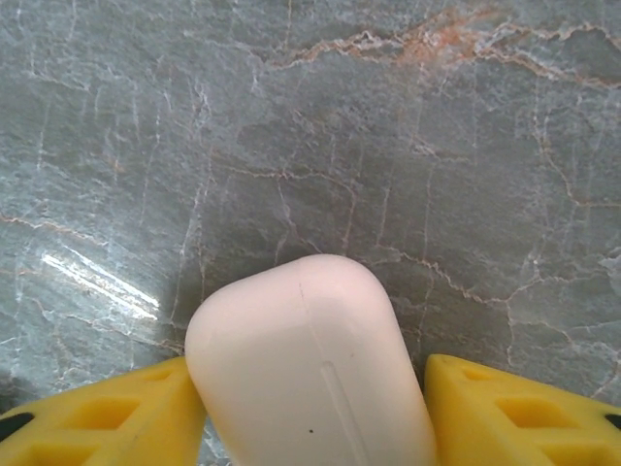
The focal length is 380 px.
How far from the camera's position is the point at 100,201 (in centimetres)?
8.6

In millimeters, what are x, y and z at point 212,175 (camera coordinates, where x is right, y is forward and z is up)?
(-23, 84, 12)

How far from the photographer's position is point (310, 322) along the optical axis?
0.070 m

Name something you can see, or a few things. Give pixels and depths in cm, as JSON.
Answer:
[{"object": "white case", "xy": [303, 331], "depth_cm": 7.0}]

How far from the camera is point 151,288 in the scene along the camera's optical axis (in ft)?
0.297

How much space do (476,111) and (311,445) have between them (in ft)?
0.251

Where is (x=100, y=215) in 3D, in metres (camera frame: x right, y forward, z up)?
(-0.049, 0.087, 0.003)

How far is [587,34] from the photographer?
76 mm

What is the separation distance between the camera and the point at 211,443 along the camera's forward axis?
9.9cm

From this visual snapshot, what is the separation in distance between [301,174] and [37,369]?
84 millimetres

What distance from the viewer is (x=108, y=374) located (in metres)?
0.096

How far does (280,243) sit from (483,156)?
0.049 m

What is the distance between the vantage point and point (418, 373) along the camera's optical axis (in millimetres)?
93

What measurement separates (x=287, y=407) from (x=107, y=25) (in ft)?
0.283

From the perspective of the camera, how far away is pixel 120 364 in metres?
0.095
